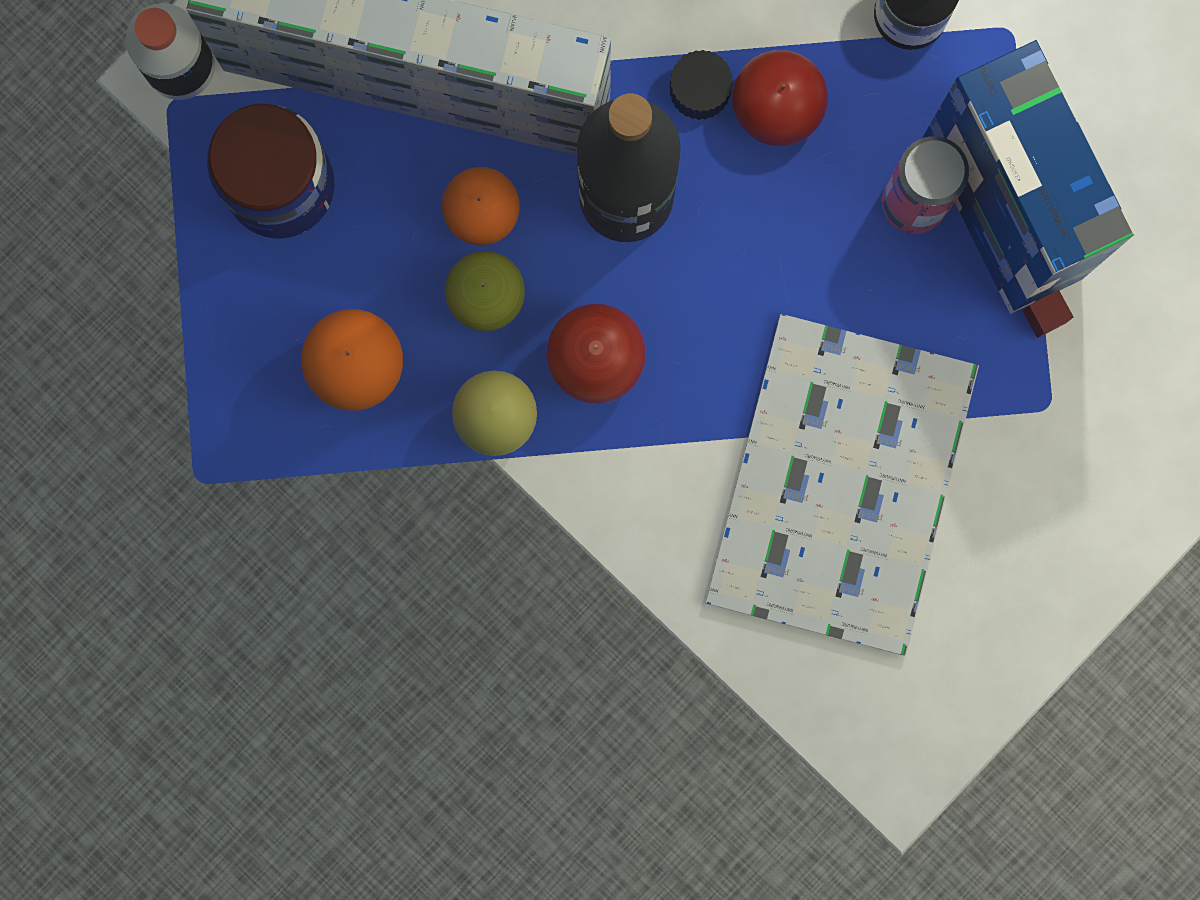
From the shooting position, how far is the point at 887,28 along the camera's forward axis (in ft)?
6.972

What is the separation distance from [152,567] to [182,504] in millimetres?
72

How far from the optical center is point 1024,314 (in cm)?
213.4

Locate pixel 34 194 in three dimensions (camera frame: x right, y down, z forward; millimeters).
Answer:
(-594, -268, 2803)

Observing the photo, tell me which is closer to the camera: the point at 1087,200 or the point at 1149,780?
the point at 1087,200

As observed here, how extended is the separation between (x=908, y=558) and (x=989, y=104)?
0.380 m

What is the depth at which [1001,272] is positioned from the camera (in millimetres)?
2094

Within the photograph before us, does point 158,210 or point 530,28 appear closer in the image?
point 530,28

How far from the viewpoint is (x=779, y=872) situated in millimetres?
2739

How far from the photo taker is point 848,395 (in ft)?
6.951

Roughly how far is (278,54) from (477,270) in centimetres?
22.5

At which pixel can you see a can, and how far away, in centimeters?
[925, 184], 200.9 centimeters

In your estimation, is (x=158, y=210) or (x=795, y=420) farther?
(x=158, y=210)

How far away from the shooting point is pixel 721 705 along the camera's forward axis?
9.036 ft

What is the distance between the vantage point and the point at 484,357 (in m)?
2.132

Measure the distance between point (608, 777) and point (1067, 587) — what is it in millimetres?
763

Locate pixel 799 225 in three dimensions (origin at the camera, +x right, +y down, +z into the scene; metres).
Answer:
(0.160, -0.180, 2.141)

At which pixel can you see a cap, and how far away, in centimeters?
(700, 84), 211.9 centimeters

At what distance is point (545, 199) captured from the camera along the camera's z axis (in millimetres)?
2144
